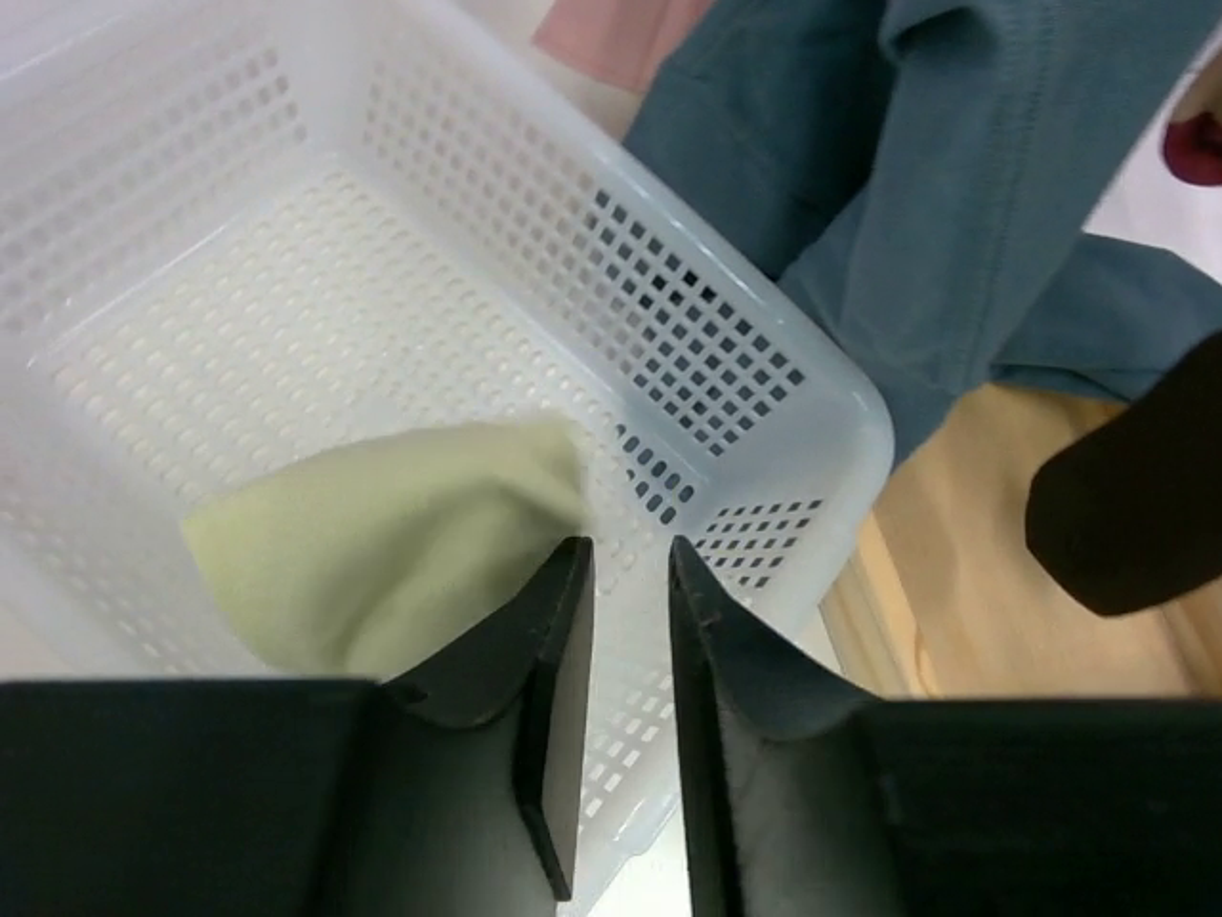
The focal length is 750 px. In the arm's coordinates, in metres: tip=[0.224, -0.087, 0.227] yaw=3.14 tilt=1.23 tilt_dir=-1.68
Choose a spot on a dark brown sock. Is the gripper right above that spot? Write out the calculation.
Dark brown sock: at (1127, 505)
Where the gripper would land: (502, 650)
Offset right in the picture ≈ 0.275 m
Offset up in the picture ≈ 0.062 m
Picture right, in the arm's axes = (cos(yaw), sin(yaw)) = (cos(3.14), sin(3.14)) = (-1.000, 0.002)
Picture up, in the arm's axes = (-sin(yaw), cos(yaw)) = (-0.002, -1.000)
Move = offset right × picture right + offset up × picture up = 0.275 × (-1.000, 0.002) + 0.062 × (-0.002, -1.000) = (-0.275, -0.061) m
New position = tip + move = (0.224, -0.087) + (-0.275, -0.061) = (-0.051, -0.148) m
Length of the move = √((-0.275)² + (-0.061)²) = 0.282 m
Lined up (within 0.02 m)? 0.282 ≥ 0.02, so no
